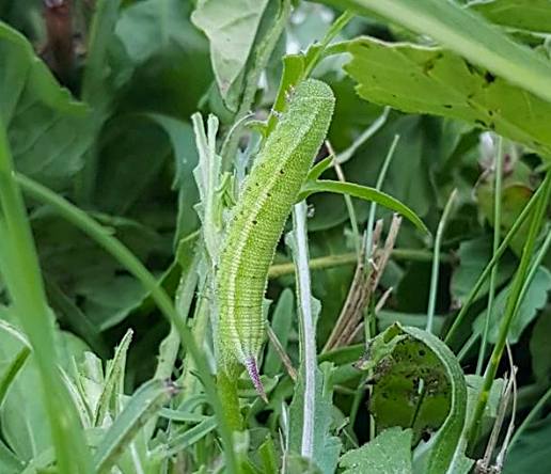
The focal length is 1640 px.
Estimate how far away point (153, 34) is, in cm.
40.0
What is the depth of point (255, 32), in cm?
32.7
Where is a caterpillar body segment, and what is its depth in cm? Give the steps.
Location: (266, 222)
Edge pixels: (223, 367), (311, 79)
Apparent span = sqrt((311 - 223)^2 + (367 - 79)^2) = 301 px
Real span: about 4.3 cm
Distance = focal length * real span / apparent span = 1640 * 4.3 / 301 = 23.4 cm
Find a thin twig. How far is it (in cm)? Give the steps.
Location: (282, 353)
Edge pixels: (268, 326), (296, 380)
Apparent span = sqrt((296 - 268)^2 + (380 - 326)^2) = 61 px
Real span: about 1.0 cm
Distance = focal length * real span / apparent span = 1640 * 1.0 / 61 = 26.9 cm
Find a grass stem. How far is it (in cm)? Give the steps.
Location: (494, 250)
Edge pixels: (479, 374), (501, 137)
Apparent span = sqrt((501 - 479)^2 + (374 - 137)^2) = 238 px
Real span: about 4.5 cm
Distance = focal length * real span / apparent span = 1640 * 4.5 / 238 = 31.0 cm
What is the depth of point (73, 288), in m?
0.36
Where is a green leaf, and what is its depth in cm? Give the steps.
Location: (362, 195)
Edge pixels: (305, 183), (427, 228)
Apparent span = sqrt((427 - 305)^2 + (228 - 183)^2) = 130 px
Real span: about 2.0 cm
Distance = focal length * real span / apparent span = 1640 * 2.0 / 130 = 25.2 cm
